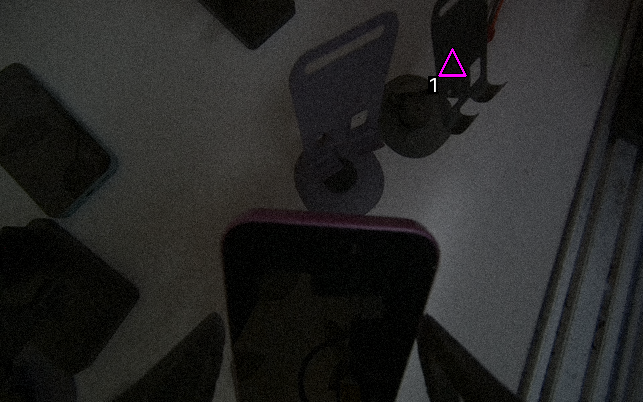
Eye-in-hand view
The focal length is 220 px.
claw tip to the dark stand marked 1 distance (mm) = 172
